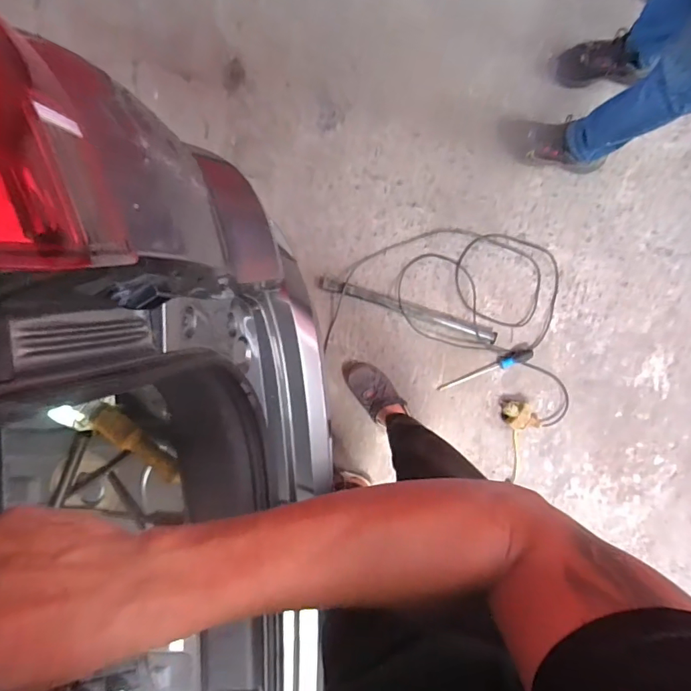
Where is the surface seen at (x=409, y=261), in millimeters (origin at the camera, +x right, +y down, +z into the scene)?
(182, -238, 1267)

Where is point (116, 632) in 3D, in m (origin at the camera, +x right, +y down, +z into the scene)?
(-0.114, 0.142, 0.221)

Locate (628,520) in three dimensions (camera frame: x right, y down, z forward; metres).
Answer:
(0.865, 0.535, 1.348)

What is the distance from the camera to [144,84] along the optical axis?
1230 mm

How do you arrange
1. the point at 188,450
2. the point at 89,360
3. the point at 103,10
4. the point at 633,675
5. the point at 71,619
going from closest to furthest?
the point at 71,619 → the point at 633,675 → the point at 89,360 → the point at 188,450 → the point at 103,10

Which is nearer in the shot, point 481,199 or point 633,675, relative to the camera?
point 633,675

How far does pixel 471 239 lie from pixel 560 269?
0.912 ft

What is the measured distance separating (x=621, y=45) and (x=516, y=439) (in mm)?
1090

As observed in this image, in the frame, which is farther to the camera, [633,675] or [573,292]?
[573,292]

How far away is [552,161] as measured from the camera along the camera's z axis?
124.0cm

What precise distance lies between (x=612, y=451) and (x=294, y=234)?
44.85 inches

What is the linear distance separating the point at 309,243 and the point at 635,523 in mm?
1294

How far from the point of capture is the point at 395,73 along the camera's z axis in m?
1.318

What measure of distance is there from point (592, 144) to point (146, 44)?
3.983 feet

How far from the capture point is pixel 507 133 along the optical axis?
1286mm

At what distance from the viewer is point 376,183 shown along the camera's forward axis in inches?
50.38

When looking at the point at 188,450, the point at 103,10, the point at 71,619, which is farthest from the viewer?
the point at 103,10

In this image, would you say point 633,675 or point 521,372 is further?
point 521,372

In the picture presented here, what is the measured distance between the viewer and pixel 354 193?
1276 mm

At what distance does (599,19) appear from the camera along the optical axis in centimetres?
125.7

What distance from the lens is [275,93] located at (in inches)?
49.58

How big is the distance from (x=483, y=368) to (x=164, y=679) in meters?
1.024

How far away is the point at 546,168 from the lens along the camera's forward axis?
128.9cm
